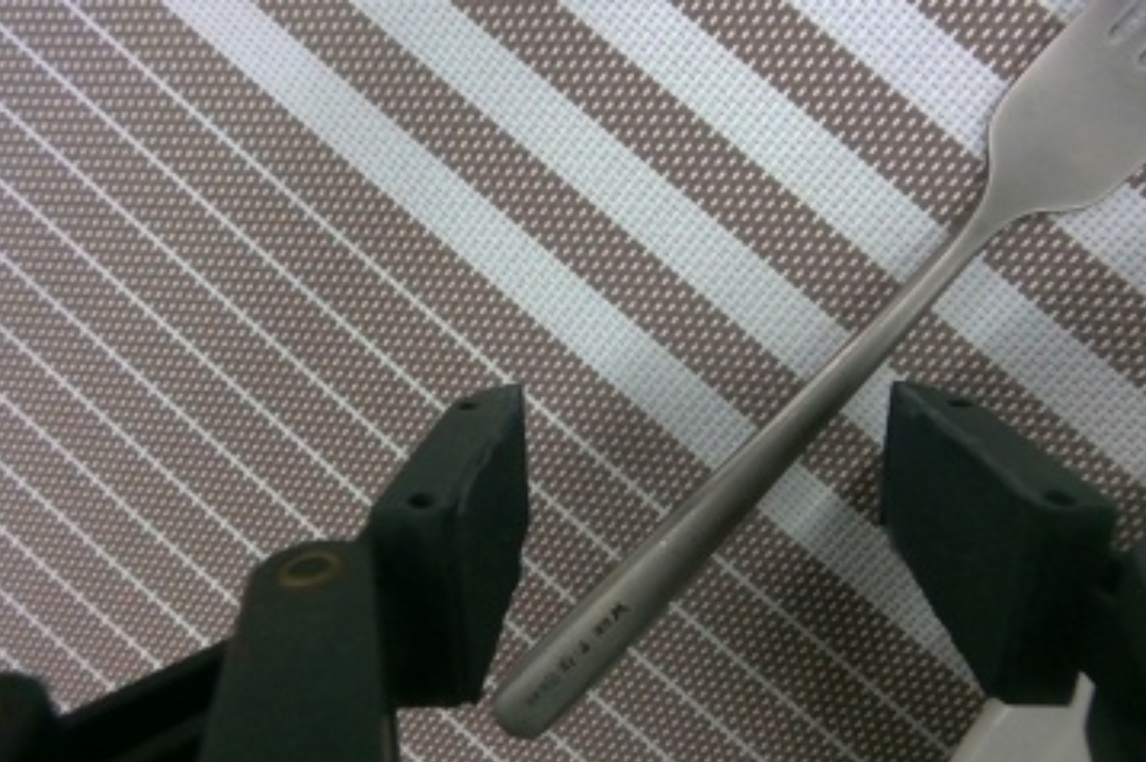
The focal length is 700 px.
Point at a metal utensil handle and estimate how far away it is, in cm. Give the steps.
Location: (619, 609)
Edges: (504, 725), (969, 261)
Apparent span = √((969 − 504)² + (725 − 261)²) = 657 px
Real span ≈ 12.2 cm
Distance from the camera = focal length × real span ÷ apparent span = 700 × 12.2 ÷ 657 = 13.0 cm
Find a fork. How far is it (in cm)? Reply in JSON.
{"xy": [1121, 78], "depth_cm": 11.0}
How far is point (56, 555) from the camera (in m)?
0.154
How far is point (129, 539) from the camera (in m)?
0.150
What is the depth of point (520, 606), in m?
0.139
